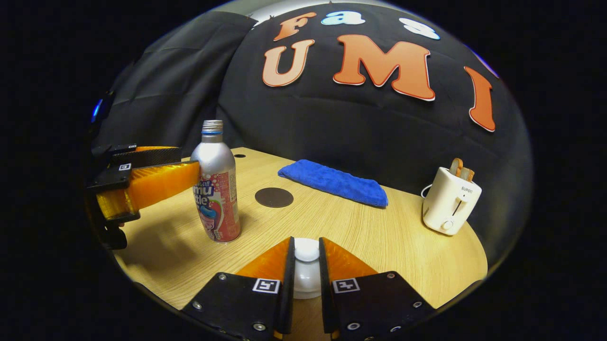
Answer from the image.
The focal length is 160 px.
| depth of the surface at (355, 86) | 41.2 cm |
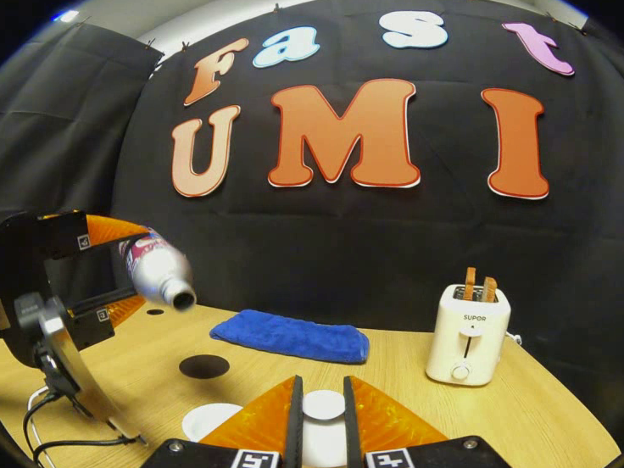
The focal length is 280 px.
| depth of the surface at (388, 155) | 53.4 cm |
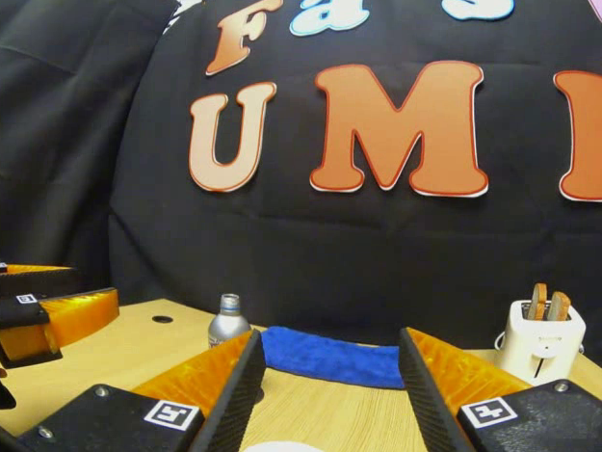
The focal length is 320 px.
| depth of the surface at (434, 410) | 7.4 cm |
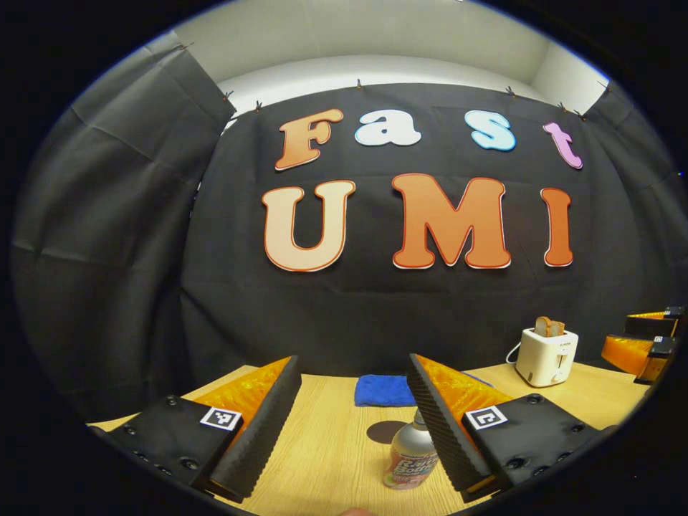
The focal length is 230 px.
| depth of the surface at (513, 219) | 55.7 cm |
